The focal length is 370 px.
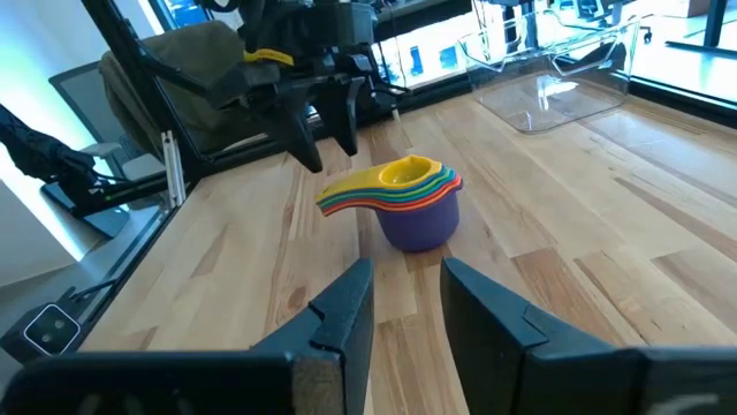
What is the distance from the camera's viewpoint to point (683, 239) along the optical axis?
0.941 feet

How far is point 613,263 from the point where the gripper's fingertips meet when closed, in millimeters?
249

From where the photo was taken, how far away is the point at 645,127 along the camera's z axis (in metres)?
0.43

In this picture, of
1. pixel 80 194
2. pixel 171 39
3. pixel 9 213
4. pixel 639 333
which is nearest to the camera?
pixel 639 333

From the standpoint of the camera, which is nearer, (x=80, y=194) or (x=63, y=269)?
(x=80, y=194)

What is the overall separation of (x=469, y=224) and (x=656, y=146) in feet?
0.73

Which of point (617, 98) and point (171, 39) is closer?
point (617, 98)

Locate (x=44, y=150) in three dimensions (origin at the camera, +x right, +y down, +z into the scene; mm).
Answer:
(-629, -109, 700)

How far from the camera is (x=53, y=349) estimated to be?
37.1 cm

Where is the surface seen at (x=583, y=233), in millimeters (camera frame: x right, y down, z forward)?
(180, 22, 323)

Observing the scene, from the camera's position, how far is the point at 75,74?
181.4 centimetres

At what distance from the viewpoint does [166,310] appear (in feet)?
1.33

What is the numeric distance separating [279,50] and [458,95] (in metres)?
0.49

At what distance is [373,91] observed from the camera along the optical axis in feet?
2.37

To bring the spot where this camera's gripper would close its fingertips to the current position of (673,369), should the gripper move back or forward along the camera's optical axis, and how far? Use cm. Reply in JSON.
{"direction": "back", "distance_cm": 7.4}

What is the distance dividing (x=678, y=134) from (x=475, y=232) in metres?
0.26

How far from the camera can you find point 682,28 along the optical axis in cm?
317.5

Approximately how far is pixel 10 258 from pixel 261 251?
3507 mm

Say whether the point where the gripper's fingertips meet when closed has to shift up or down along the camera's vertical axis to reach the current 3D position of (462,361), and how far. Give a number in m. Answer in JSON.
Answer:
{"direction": "down", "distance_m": 0.017}

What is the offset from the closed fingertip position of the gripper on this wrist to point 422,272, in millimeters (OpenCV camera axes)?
(32, 40, 232)

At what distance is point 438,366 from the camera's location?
258 mm

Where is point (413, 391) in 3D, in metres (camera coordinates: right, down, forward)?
(0.025, 0.122, 0.248)

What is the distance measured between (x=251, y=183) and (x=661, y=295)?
1.915 ft

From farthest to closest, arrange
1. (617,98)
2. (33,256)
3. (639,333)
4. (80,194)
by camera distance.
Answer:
1. (33,256)
2. (80,194)
3. (617,98)
4. (639,333)

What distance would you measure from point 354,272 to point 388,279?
26.0 centimetres

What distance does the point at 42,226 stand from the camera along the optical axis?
2.72m

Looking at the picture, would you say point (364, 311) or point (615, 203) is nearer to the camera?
point (364, 311)
